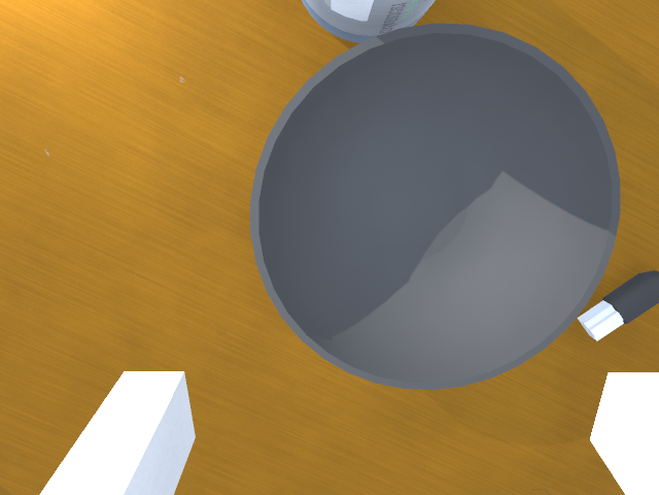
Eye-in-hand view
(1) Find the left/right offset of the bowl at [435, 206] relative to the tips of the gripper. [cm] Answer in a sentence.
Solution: The side-to-side move that centers the gripper on the bowl at [435, 206] is 3.3 cm right.
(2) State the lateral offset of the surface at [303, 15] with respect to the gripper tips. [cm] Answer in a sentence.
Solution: Centering the tool tip on the surface at [303, 15] calls for a sideways translation of 2.7 cm left.
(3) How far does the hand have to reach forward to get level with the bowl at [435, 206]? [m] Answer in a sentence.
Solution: Along the gripper's pointing direction, the bowl at [435, 206] lies ahead of the fingertips by 0.128 m.
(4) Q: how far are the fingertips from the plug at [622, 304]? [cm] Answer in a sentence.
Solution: The distance separating the plug at [622, 304] from the fingertips is 17.2 cm.
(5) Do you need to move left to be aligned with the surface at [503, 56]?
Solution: No
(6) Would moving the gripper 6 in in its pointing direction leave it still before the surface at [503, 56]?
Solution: No
